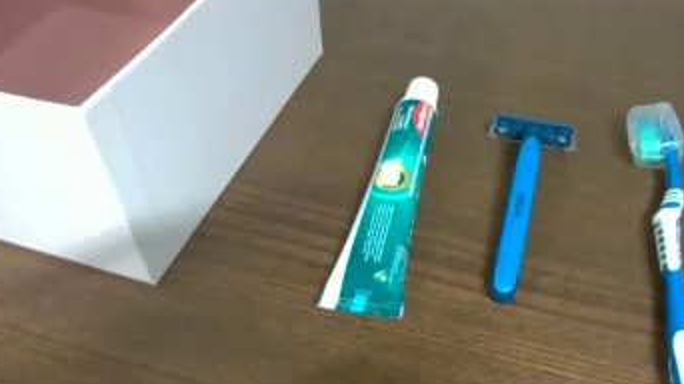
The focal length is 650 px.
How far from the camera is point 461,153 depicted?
33.6 cm

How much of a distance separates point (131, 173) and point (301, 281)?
8.3cm

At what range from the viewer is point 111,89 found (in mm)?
226

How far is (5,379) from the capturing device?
25.3cm

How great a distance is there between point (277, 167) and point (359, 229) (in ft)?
0.23

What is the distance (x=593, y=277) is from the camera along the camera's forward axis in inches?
10.75

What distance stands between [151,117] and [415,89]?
0.14 m

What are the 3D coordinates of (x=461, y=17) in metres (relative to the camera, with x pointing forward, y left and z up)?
(0.432, -0.079, 0.114)

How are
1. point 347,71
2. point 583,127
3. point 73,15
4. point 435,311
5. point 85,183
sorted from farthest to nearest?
point 73,15
point 347,71
point 583,127
point 435,311
point 85,183

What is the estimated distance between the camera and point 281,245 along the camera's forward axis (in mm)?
296

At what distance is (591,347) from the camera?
0.815ft

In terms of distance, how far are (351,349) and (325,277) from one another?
0.04 meters

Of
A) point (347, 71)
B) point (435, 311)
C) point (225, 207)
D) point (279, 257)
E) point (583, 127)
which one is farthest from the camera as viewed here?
point (347, 71)

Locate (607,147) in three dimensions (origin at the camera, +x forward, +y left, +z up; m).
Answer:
(0.334, -0.139, 0.023)

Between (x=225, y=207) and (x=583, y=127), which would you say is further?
(x=583, y=127)

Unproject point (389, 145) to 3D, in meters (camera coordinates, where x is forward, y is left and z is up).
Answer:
(0.316, -0.023, 0.022)

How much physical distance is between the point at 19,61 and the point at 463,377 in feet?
1.08

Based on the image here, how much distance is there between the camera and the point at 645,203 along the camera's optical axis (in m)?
0.30

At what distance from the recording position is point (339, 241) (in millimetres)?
296

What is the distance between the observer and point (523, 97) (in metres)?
0.37

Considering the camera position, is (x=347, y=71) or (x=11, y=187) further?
(x=347, y=71)

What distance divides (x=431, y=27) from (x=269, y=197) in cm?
17.9

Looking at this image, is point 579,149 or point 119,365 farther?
point 579,149
